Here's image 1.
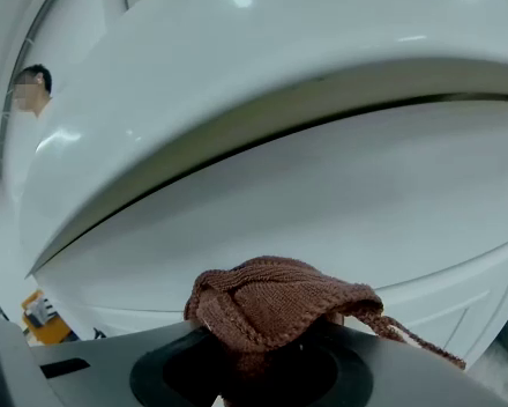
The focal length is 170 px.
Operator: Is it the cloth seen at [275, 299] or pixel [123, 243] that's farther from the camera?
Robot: Pixel [123, 243].
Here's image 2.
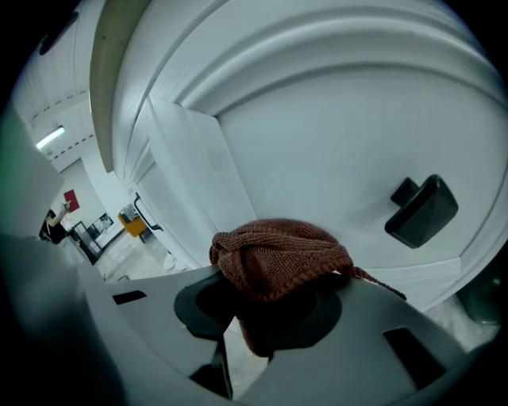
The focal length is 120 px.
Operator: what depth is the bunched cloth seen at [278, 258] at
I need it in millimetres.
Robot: ~74 mm.
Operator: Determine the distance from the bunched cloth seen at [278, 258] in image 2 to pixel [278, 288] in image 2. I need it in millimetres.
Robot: ~20 mm.
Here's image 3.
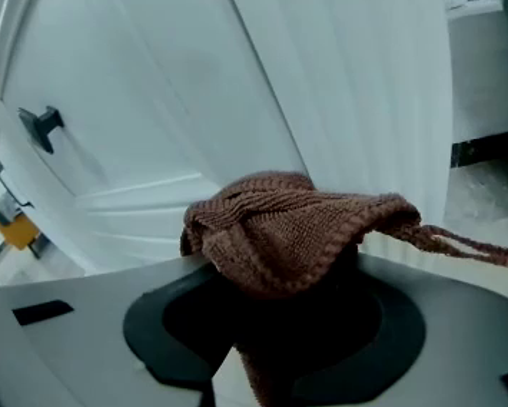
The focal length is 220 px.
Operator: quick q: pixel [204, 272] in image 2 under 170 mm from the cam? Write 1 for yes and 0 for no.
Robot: 1
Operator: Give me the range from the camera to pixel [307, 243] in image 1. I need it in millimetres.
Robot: ~78 mm.
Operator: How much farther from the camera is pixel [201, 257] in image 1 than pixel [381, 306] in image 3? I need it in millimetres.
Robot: 33 mm.
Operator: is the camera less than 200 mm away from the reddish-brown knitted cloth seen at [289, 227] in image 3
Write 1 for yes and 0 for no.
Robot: 1
